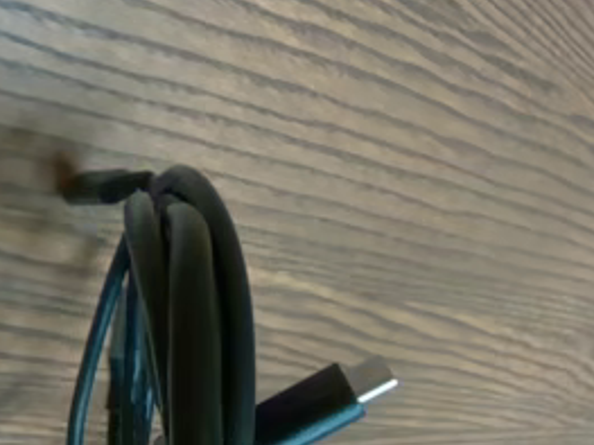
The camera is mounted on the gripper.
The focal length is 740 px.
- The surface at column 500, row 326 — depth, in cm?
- The surface at column 500, row 326 sits about 44cm away.
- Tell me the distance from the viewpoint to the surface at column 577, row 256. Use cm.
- Its depth is about 47cm.
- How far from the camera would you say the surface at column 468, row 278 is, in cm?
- Estimated at 39cm.
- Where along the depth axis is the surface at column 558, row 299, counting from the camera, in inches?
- I'd estimate 19in.
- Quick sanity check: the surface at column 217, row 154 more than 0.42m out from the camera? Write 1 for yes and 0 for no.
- 0
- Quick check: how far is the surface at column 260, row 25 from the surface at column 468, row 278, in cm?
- Close to 21cm.
